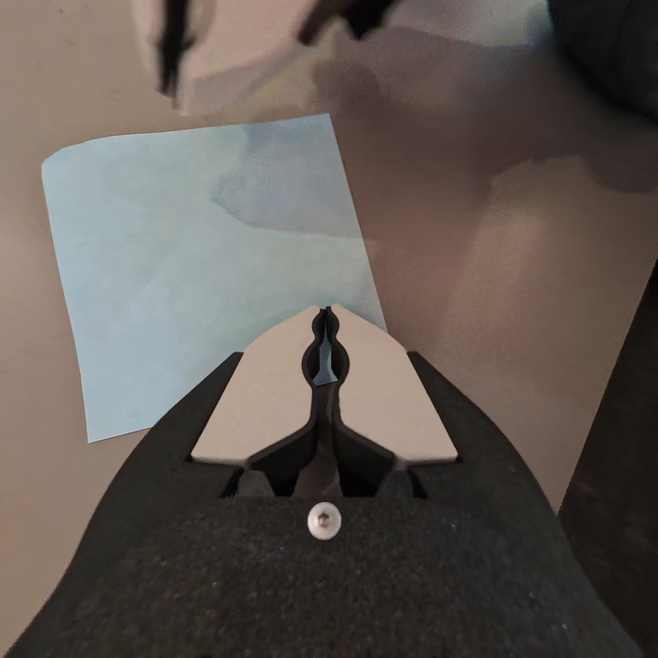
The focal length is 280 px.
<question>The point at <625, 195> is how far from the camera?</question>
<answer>about 168 mm</answer>
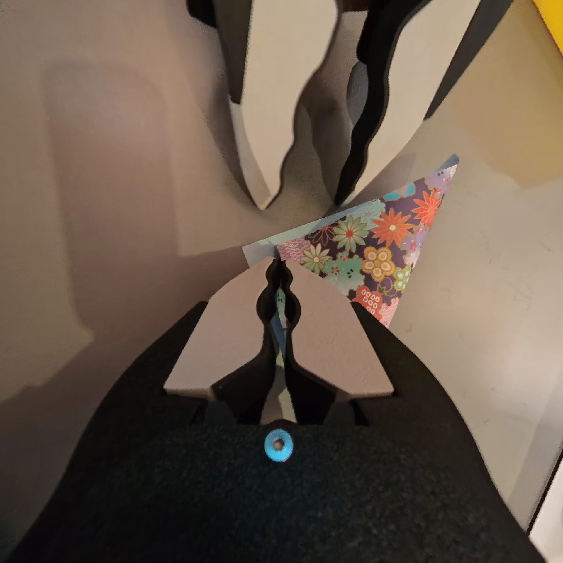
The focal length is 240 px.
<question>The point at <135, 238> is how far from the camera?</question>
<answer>about 121 mm</answer>
